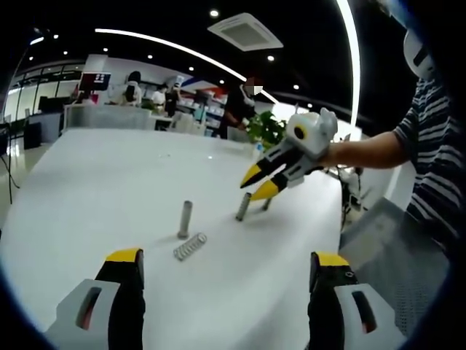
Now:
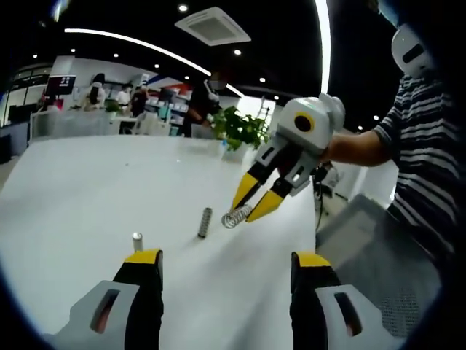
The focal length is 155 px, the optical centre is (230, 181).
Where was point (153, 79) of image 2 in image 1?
[188, 82]
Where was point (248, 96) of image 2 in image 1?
[282, 103]
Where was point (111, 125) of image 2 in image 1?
[147, 122]
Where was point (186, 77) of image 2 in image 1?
[221, 81]
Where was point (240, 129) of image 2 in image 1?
[275, 133]
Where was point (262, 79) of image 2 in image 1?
[296, 86]
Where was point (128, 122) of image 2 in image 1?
[163, 121]
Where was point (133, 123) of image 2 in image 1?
[168, 123]
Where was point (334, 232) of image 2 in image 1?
[357, 234]
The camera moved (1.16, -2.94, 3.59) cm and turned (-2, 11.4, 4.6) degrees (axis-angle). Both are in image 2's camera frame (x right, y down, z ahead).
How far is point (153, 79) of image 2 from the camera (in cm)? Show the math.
Same point in image 1: (188, 82)
Lens distortion: too large to triangulate
Depth by eye ≈ 374.0 cm
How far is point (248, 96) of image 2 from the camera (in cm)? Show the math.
Same point in image 1: (282, 103)
Lens distortion: too large to triangulate
Depth by eye ≈ 489.1 cm
